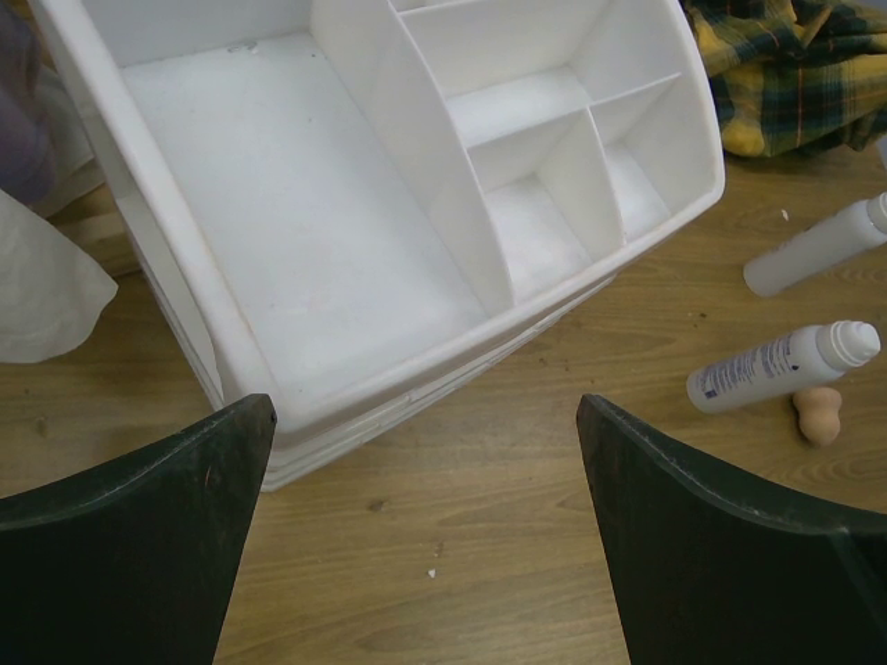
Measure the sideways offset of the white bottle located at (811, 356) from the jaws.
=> right 11 in
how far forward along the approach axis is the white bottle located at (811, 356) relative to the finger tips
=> 6 in
